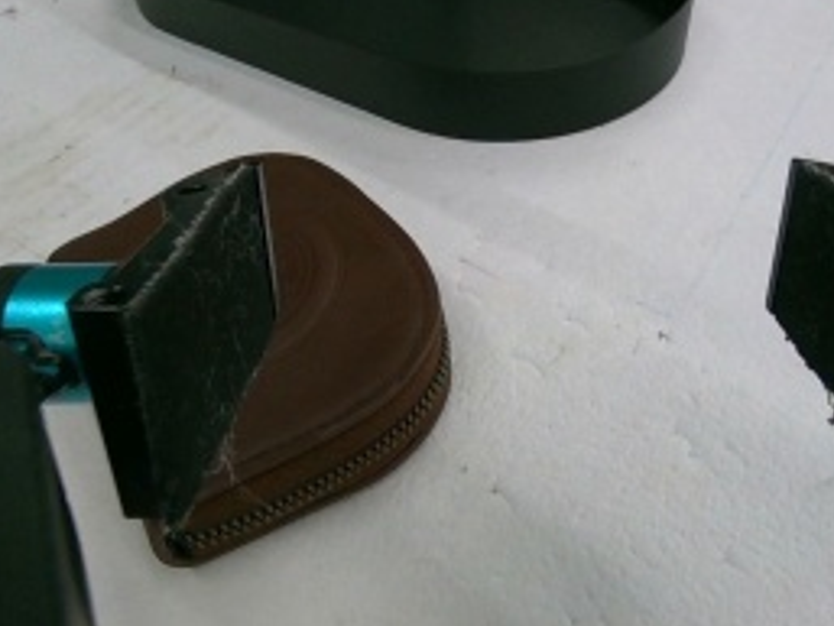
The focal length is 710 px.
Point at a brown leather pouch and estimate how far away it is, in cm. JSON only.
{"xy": [345, 397], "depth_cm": 15.2}
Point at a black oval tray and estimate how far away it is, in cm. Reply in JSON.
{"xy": [475, 8], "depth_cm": 32.6}
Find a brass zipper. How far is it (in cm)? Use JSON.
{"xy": [186, 543], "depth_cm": 15.0}
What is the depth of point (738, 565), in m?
0.15
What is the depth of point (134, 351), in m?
0.07
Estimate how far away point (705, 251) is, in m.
0.21
